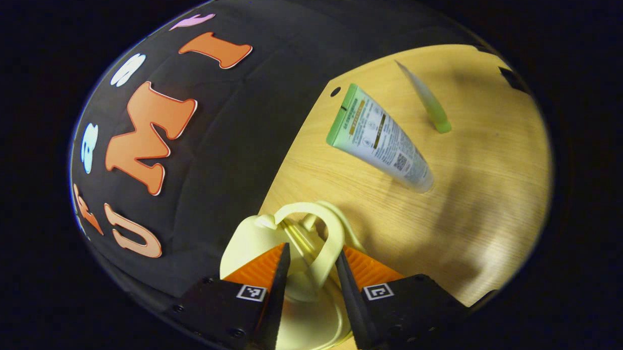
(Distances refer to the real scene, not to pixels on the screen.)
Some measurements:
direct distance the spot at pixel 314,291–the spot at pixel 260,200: 537mm
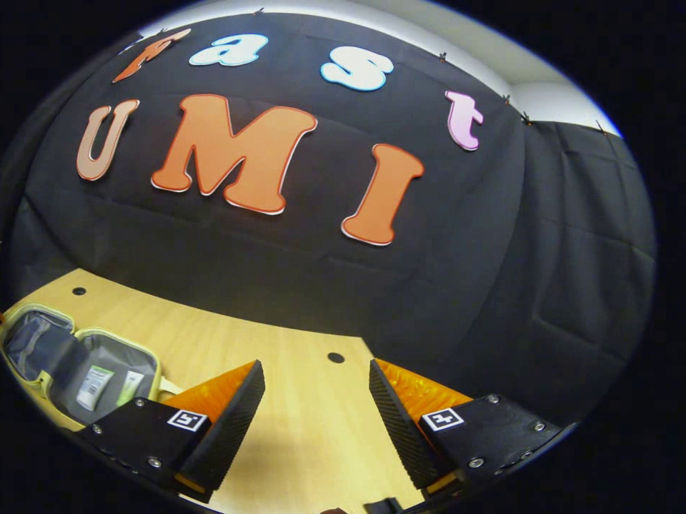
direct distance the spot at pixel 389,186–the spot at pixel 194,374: 688mm
